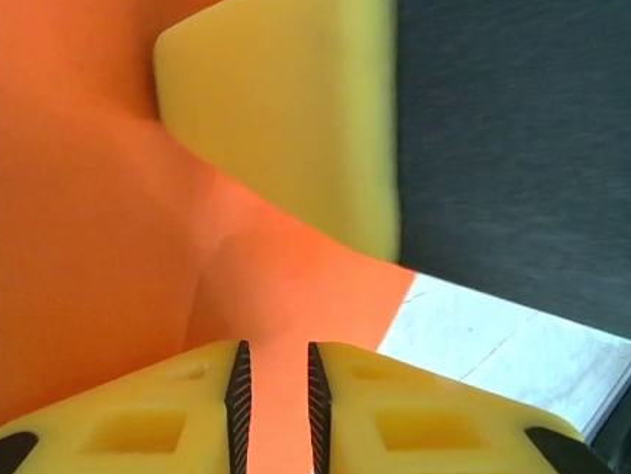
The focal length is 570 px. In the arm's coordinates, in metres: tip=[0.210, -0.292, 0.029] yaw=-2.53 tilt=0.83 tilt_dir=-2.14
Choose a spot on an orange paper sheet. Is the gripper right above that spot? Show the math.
Orange paper sheet: pixel (76, 250)
Where the gripper would land: (229, 344)
Error right in the picture ≈ -0.027 m
Error up in the picture ≈ 0.025 m
Picture right, in the arm's axes = (cos(yaw), sin(yaw)) = (cos(-2.53), sin(-2.53)) = (-0.819, -0.574)
Picture up, in the arm's axes = (-sin(yaw), cos(yaw)) = (0.574, -0.819)
Move = error right * picture right + error up * picture up = -0.027 * (-0.819, -0.574) + 0.025 * (0.574, -0.819) = (0.036, -0.005) m
New position = tip + move = (0.210, -0.292) + (0.036, -0.005) = (0.246, -0.297) m
Length of the move = sqrt(0.036^2 + (-0.005)^2) = 0.036 m
Lined up (within 0.02 m)? 0.036 >= 0.02, so no
